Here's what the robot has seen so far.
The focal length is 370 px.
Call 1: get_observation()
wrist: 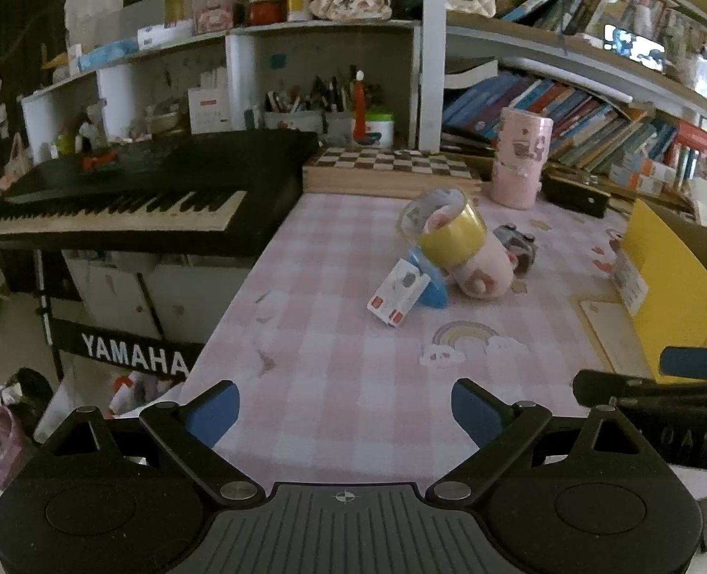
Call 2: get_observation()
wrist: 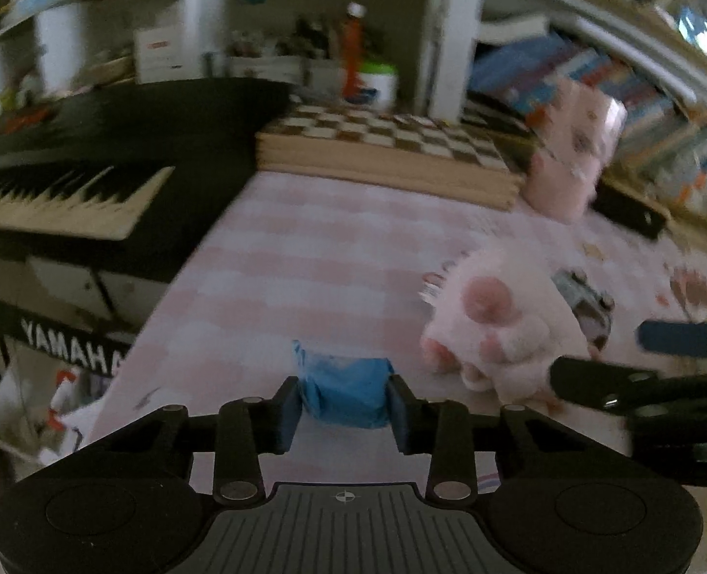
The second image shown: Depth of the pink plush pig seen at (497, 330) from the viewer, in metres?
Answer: 0.166 meters.
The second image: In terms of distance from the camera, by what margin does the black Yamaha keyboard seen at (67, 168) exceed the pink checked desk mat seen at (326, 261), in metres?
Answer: 0.069 meters.
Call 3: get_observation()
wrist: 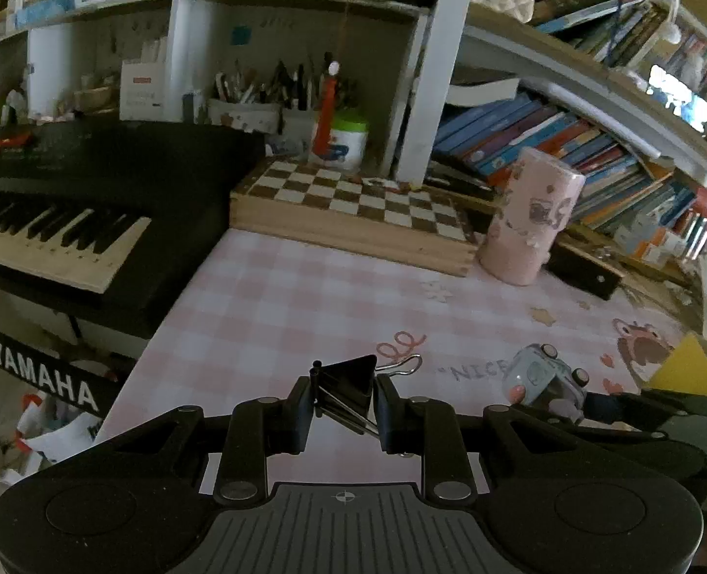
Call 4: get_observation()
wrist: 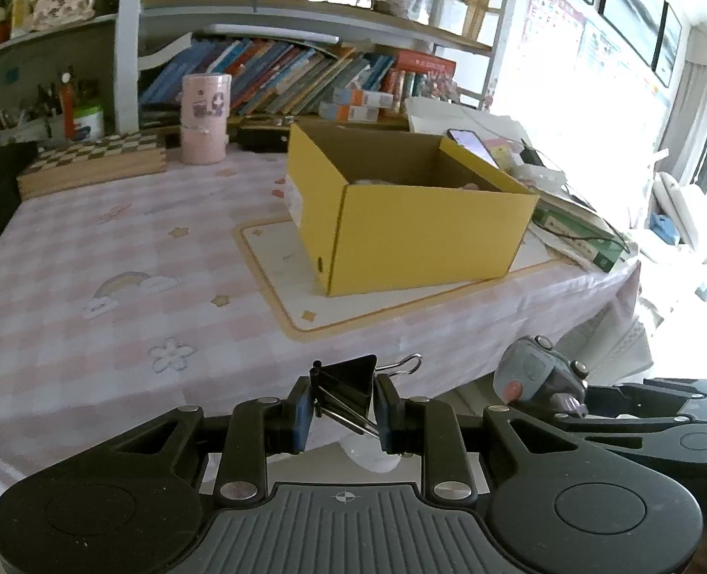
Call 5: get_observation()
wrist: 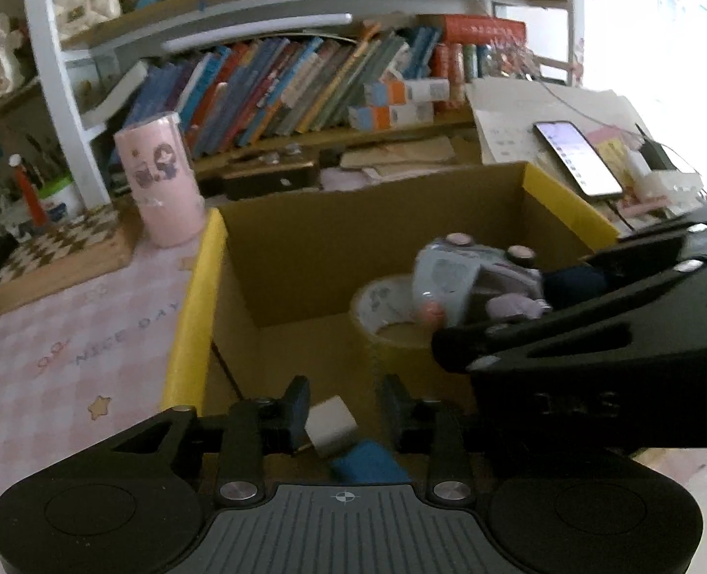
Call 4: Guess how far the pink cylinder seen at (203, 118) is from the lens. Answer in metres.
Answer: 0.541 meters.
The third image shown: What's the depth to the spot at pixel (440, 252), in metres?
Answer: 0.409 meters.
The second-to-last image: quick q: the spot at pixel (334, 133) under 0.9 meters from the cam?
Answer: Yes.
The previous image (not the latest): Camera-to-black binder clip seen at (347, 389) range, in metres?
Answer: 0.133 meters.
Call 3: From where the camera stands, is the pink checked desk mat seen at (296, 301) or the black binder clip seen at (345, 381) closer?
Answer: The black binder clip.
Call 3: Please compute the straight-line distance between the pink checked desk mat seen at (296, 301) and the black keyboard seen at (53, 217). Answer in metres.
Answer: 0.335 meters.
